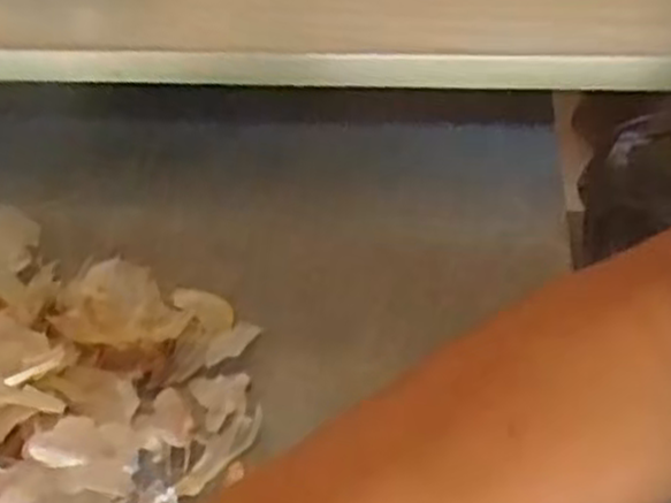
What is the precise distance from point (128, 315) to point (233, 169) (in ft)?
0.432

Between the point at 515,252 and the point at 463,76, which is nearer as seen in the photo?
the point at 463,76

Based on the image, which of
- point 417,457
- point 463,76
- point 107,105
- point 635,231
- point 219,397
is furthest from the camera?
point 635,231

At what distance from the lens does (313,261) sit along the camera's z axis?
0.524 meters

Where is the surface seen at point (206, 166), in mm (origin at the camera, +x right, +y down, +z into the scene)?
(-71, -47, 495)

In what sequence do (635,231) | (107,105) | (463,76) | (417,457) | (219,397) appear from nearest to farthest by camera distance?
(417,457), (219,397), (463,76), (107,105), (635,231)

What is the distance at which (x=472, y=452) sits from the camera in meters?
0.269

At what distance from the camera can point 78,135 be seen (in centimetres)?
49.1

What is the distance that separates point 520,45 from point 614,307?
0.157 metres

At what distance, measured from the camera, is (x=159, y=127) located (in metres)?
0.485

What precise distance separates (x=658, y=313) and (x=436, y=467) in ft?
0.308

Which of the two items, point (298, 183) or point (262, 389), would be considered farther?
point (298, 183)

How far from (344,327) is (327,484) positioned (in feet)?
0.973

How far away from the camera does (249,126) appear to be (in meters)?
0.478

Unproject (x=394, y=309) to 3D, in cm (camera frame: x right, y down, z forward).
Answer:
(3.6, 3.5, 54.7)

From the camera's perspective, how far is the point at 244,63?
1.403 feet

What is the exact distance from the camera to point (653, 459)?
0.975 ft

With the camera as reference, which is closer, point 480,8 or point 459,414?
point 459,414

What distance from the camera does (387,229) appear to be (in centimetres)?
50.4

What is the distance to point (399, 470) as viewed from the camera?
266 mm

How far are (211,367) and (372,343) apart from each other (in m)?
0.198

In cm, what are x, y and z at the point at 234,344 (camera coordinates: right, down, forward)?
(-4.4, 4.0, 38.8)

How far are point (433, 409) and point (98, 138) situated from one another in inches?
11.24
